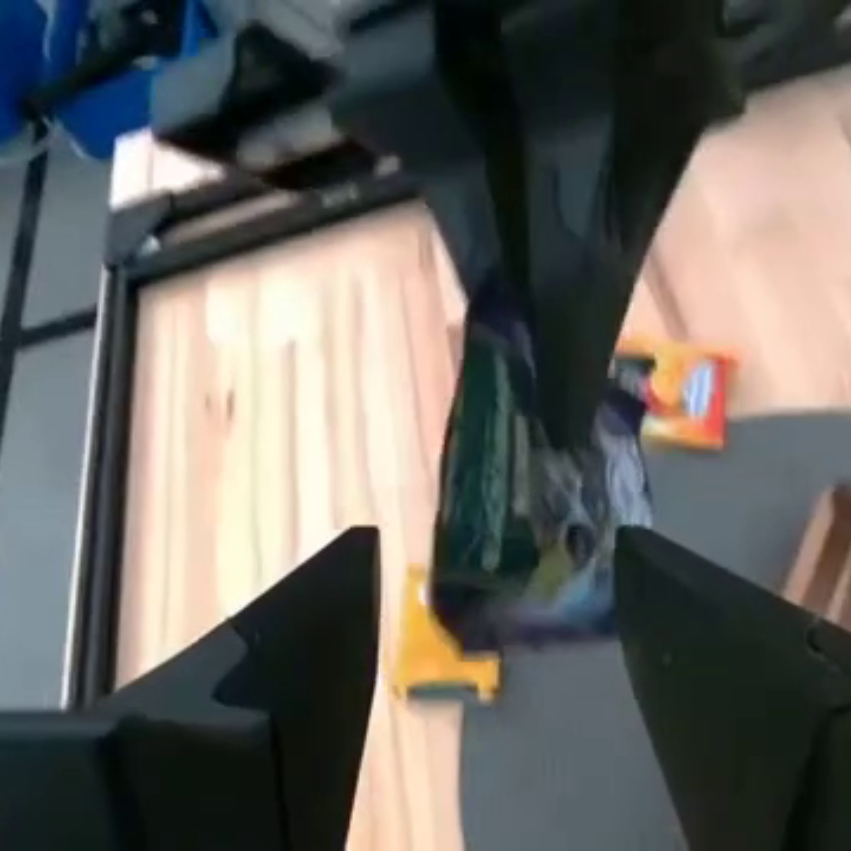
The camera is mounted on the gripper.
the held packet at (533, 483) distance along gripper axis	28 mm
